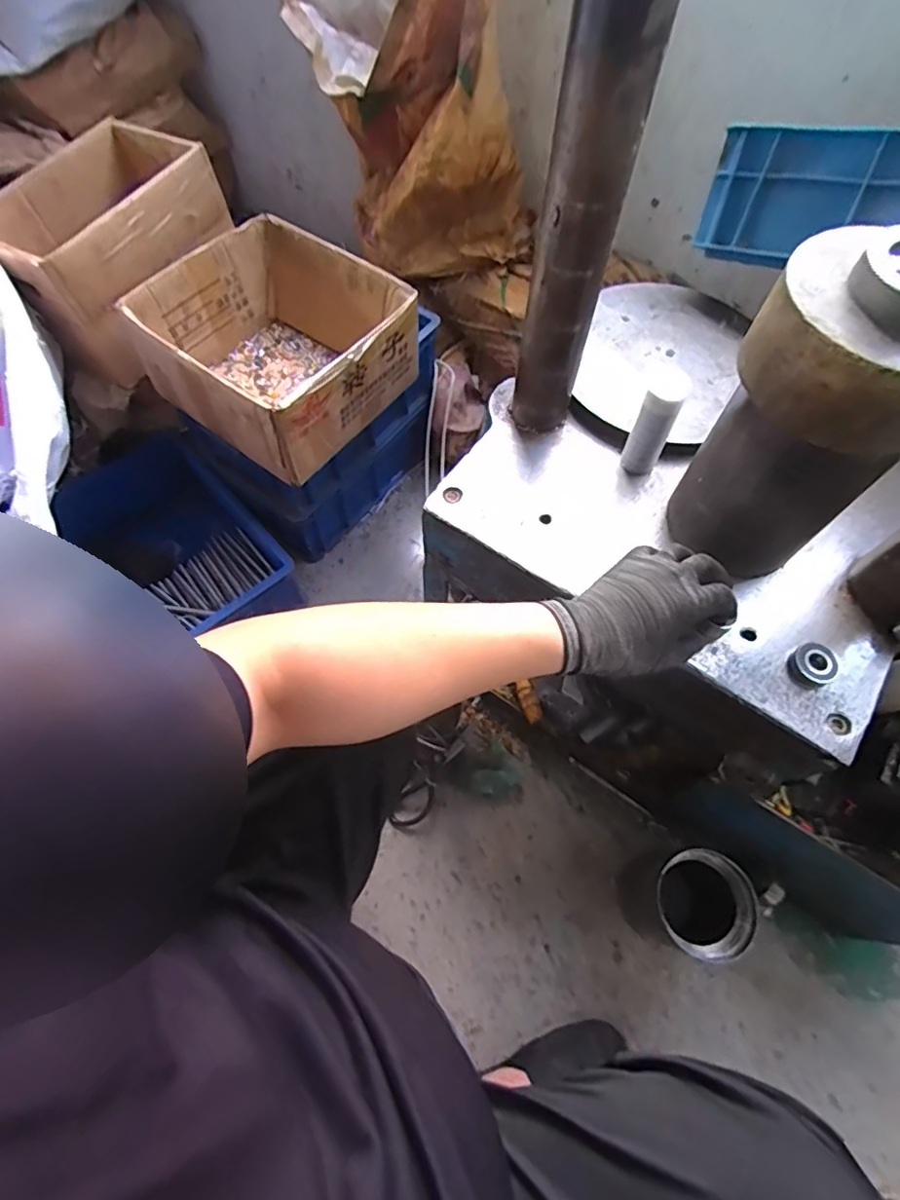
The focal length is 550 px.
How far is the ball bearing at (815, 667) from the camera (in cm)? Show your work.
Endpoints: (786, 665), (838, 665)
True size ≈ 4.8 cm
Size in the image = 838 − 786 = 52 px
Depth = focal length × true size ÷ size in the image = 550 × 4.8 ÷ 52 = 50.8 cm
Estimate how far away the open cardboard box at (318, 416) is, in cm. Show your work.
Endpoints: (178, 259), (356, 437)
True size ≈ 36.7 cm
Size in the image = √((356 − 178)² + (437 − 259)²) = 252 px
Depth = focal length × true size ÷ size in the image = 550 × 36.7 ÷ 252 = 80.1 cm
